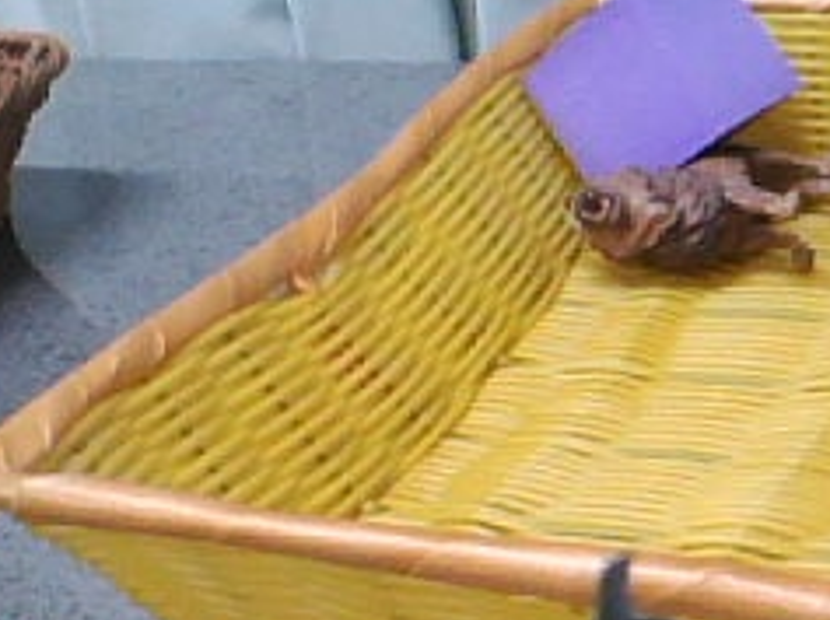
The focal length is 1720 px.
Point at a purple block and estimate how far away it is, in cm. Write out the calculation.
Pixel: (670, 68)
Opposite edges: (557, 137), (751, 12)
Apparent size = √((751 − 557)² + (137 − 12)²) = 231 px
True size ≈ 8.0 cm
Depth = focal length × true size ÷ apparent size = 1720 × 8.0 ÷ 231 = 59.6 cm
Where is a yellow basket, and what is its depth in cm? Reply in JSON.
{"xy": [372, 457], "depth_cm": 46.2}
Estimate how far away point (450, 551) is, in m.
0.32
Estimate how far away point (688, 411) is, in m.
0.50
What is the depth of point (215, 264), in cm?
63.6
